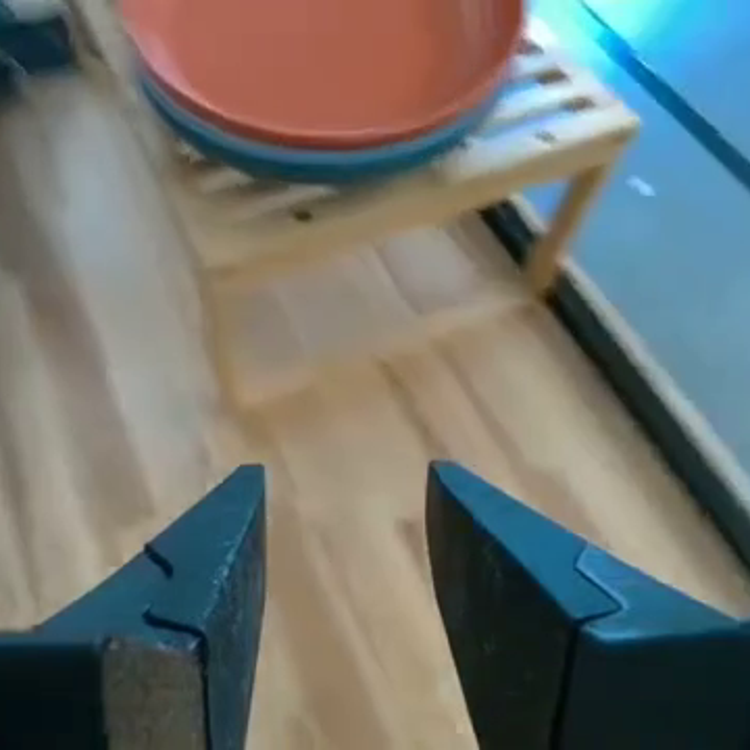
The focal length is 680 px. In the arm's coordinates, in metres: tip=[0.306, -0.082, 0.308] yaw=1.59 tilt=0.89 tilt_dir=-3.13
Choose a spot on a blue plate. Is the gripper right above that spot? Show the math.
Blue plate: at (294, 153)
Where the gripper would land: (298, 690)
Error right in the picture ≈ -0.006 m
Error up in the picture ≈ 0.193 m
Picture right, in the arm's axes = (cos(yaw), sin(yaw)) = (cos(1.59), sin(1.59)) = (-0.019, 1.000)
Picture up, in the arm's axes = (-sin(yaw), cos(yaw)) = (-1.000, -0.019)
Move = error right · picture right + error up · picture up = -0.006 · (-0.019, 1.000) + 0.193 · (-1.000, -0.019) = (-0.193, -0.010) m
New position = tip + move = (0.306, -0.082) + (-0.193, -0.010) = (0.113, -0.092) m
Distance to move = √((-0.193)² + (-0.010)²) = 0.193 m
Lined up (within 0.02 m)? 0.193 ≥ 0.02, so no
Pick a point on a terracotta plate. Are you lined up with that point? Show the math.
Terracotta plate: at (315, 51)
Where the gripper would land: (298, 690)
Error right in the picture ≈ 0.004 m
Error up in the picture ≈ 0.280 m
Picture right, in the arm's axes = (cos(yaw), sin(yaw)) = (cos(1.59), sin(1.59)) = (-0.019, 1.000)
Picture up, in the arm's axes = (-sin(yaw), cos(yaw)) = (-1.000, -0.019)
Move = error right · picture right + error up · picture up = 0.004 · (-0.019, 1.000) + 0.280 · (-1.000, -0.019) = (-0.280, -0.001) m
New position = tip + move = (0.306, -0.082) + (-0.280, -0.001) = (0.026, -0.083) m
Distance to move = √((-0.280)² + (-0.001)²) = 0.280 m
Lined up (within 0.02 m)? 0.280 ≥ 0.02, so no
